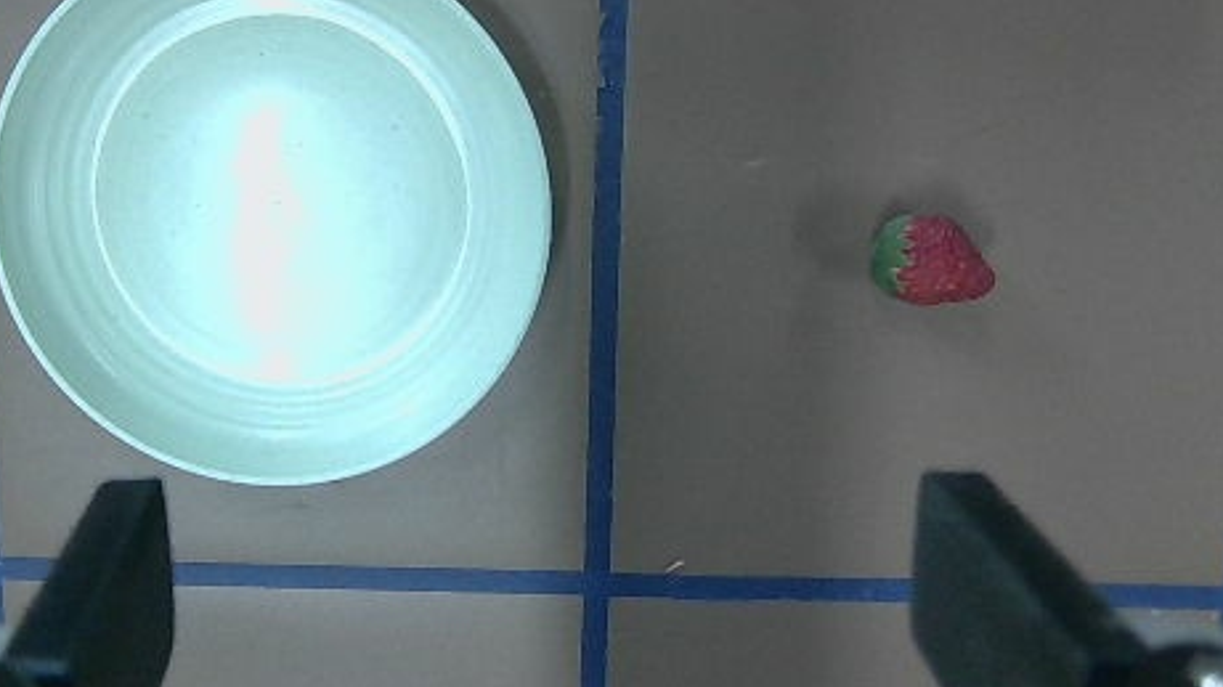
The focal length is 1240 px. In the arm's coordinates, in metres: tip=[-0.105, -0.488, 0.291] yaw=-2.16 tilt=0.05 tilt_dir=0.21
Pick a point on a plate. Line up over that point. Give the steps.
Plate: at (274, 210)
Where the gripper would land: (531, 178)
Offset right in the image ≈ -0.092 m
Offset up in the image ≈ -0.012 m
Image right, in the arm's axes = (cos(yaw), sin(yaw)) = (cos(-2.16), sin(-2.16)) = (-0.556, -0.831)
Image up, in the arm's axes = (-sin(yaw), cos(yaw)) = (0.831, -0.556)
Move = offset right · image right + offset up · image up = -0.092 · (-0.556, -0.831) + (-0.012) · (0.831, -0.556) = (0.041, 0.083) m
Target = tip + move = (-0.105, -0.488) + (0.041, 0.083) = (-0.064, -0.405) m
Length of the move = √(0.041² + 0.083²) = 0.093 m
Lined up before the move (within 0.02 m)? 0.093 ≥ 0.02, so no
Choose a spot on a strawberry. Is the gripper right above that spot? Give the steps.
Strawberry: at (927, 263)
Where the gripper would land: (531, 178)
Offset right in the image ≈ 0.131 m
Offset up in the image ≈ -0.028 m
Image right, in the arm's axes = (cos(yaw), sin(yaw)) = (cos(-2.16), sin(-2.16)) = (-0.556, -0.831)
Image up, in the arm's axes = (-sin(yaw), cos(yaw)) = (0.831, -0.556)
Move = offset right · image right + offset up · image up = 0.131 · (-0.556, -0.831) + (-0.028) · (0.831, -0.556) = (-0.096, -0.093) m
Target = tip + move = (-0.105, -0.488) + (-0.096, -0.093) = (-0.201, -0.581) m
Length of the move = √((-0.096)² + (-0.093)²) = 0.134 m
Lined up (within 0.02 m)? 0.134 ≥ 0.02, so no
